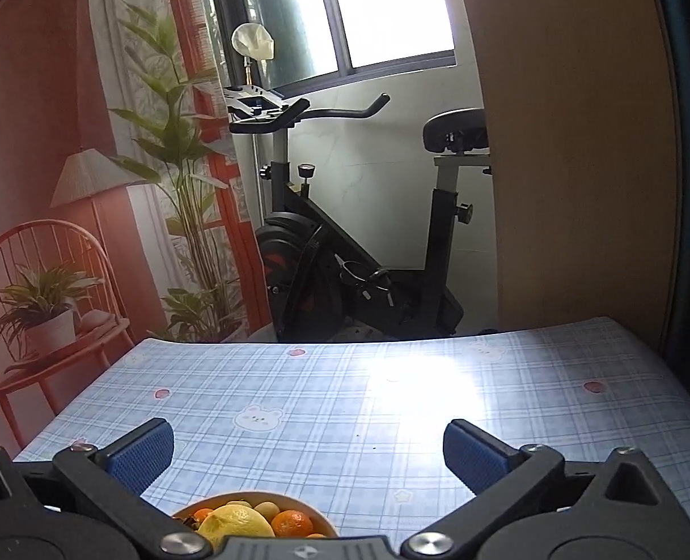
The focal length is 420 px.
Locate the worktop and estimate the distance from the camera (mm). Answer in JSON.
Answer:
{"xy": [423, 398], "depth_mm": 503}

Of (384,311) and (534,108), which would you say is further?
(384,311)

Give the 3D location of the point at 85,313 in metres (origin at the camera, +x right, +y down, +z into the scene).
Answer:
(-0.652, 0.076, 0.930)

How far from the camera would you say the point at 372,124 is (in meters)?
1.393

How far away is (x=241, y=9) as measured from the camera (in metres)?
1.651

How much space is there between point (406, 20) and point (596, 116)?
107.7 cm

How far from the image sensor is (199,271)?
1209mm

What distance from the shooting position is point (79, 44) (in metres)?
0.819

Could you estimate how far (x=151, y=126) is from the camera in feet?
3.382

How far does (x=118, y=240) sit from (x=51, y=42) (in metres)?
0.581

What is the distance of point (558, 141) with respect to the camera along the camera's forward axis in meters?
0.585

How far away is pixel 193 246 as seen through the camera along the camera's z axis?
118.6 centimetres

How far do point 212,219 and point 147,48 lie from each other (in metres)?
0.562

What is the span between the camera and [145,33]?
968mm

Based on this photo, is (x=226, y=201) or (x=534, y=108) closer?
(x=534, y=108)

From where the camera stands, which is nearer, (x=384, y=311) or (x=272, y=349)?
(x=272, y=349)

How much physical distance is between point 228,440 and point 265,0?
1879 mm

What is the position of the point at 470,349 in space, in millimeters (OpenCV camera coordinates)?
(181, 97, 588)
